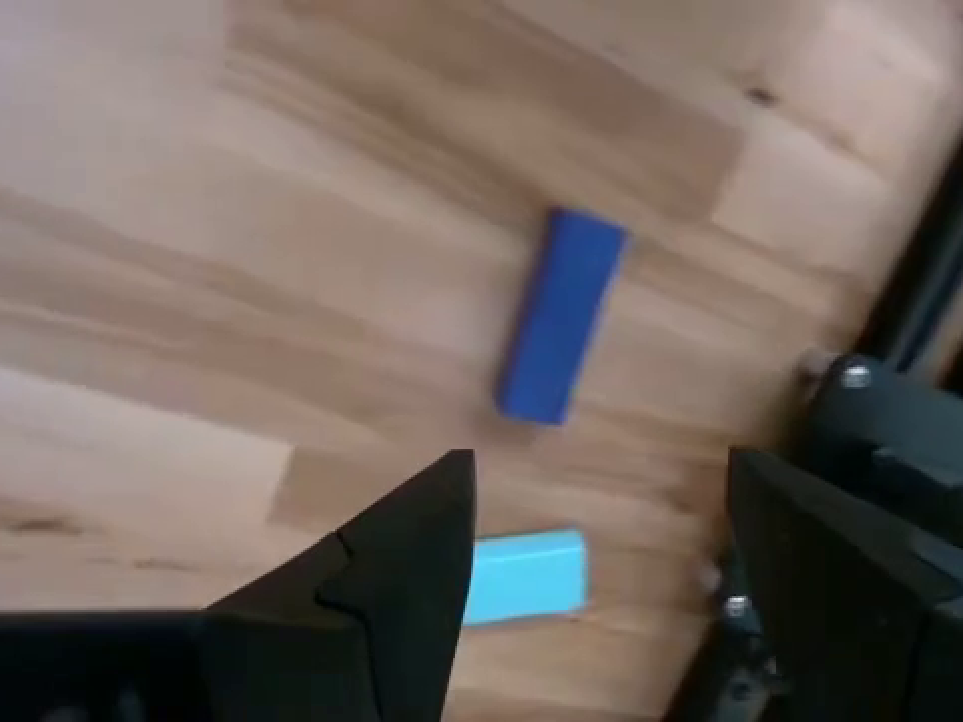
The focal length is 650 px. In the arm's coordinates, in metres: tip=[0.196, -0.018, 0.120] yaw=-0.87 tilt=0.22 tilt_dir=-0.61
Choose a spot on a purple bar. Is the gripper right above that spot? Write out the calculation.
Purple bar: pixel (560, 315)
Spot straight below the gripper: (498, 302)
Offset right in the image ≈ 0.021 m
Offset up in the image ≈ -0.003 m
Image right, in the arm's axes = (cos(yaw), sin(yaw)) = (cos(-0.87), sin(-0.87)) = (0.645, -0.764)
Image up, in the arm's axes = (-sin(yaw), cos(yaw)) = (0.764, 0.645)
Move = offset right * image right + offset up * image up = 0.021 * (0.645, -0.764) + (-0.003) * (0.764, 0.645) = (0.011, -0.018) m
Goal = tip + move = (0.196, -0.018) + (0.011, -0.018) = (0.207, -0.036) m
Distance to move = sqrt(0.011^2 + (-0.018)^2) = 0.021 m
Lined up (within 0.02 m)? 0.021 >= 0.02, so no
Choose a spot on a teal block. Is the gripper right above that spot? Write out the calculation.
Teal block: pixel (526, 574)
Spot straight below the gripper: (498, 302)
Offset right in the image ≈ 0.008 m
Offset up in the image ≈ -0.110 m
Image right, in the arm's axes = (cos(yaw), sin(yaw)) = (cos(-0.87), sin(-0.87)) = (0.645, -0.764)
Image up, in the arm's axes = (-sin(yaw), cos(yaw)) = (0.764, 0.645)
Move = offset right * image right + offset up * image up = 0.008 * (0.645, -0.764) + (-0.110) * (0.764, 0.645) = (-0.079, -0.077) m
Goal = tip + move = (0.196, -0.018) + (-0.079, -0.077) = (0.117, -0.095) m
Distance to move = sqrt((-0.079)^2 + (-0.077)^2) = 0.110 m
Lined up (within 0.02 m)? 0.110 >= 0.02, so no
